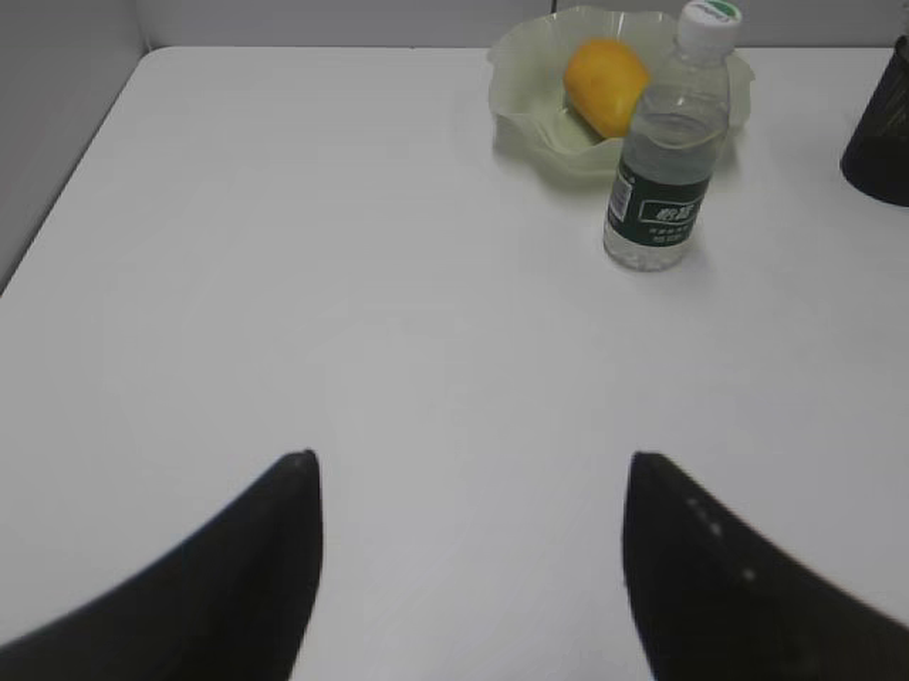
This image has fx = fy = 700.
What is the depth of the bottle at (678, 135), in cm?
40.3
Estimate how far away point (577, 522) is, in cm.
35.7
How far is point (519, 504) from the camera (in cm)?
36.3
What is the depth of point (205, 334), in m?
0.438
